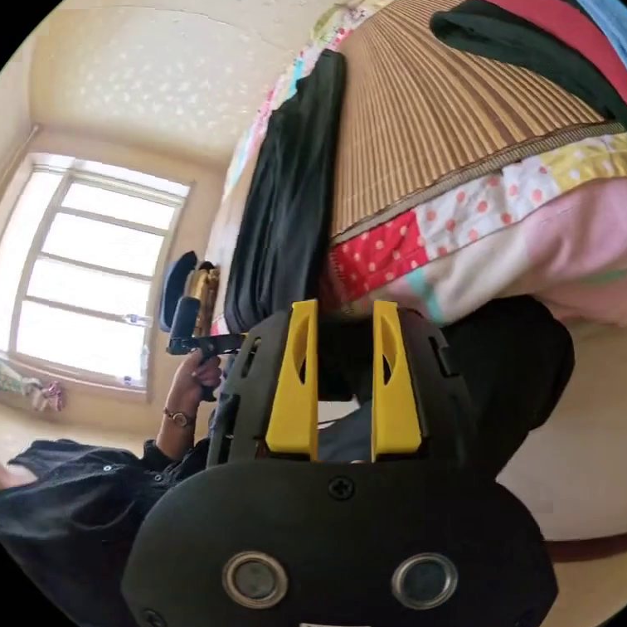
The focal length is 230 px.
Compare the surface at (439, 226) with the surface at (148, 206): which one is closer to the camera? The surface at (439, 226).
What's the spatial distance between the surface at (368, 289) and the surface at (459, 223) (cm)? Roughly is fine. 11 cm.
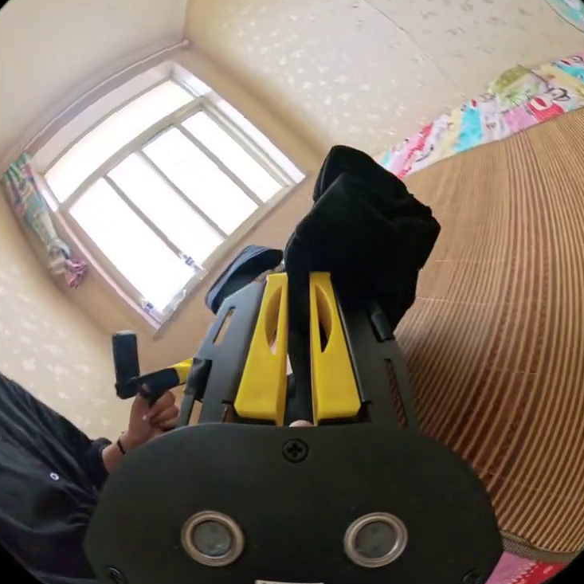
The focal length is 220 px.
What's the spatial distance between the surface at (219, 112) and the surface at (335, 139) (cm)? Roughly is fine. 125 cm.
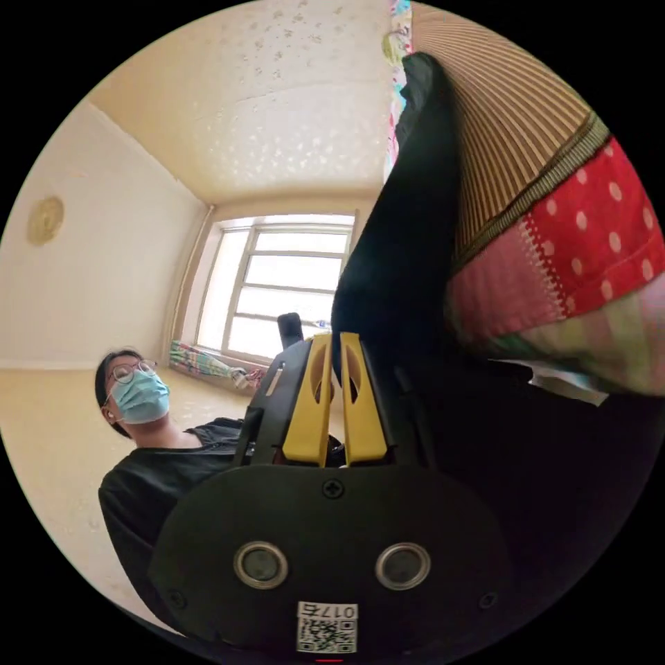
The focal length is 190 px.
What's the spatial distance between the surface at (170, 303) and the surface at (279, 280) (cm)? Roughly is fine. 166 cm.
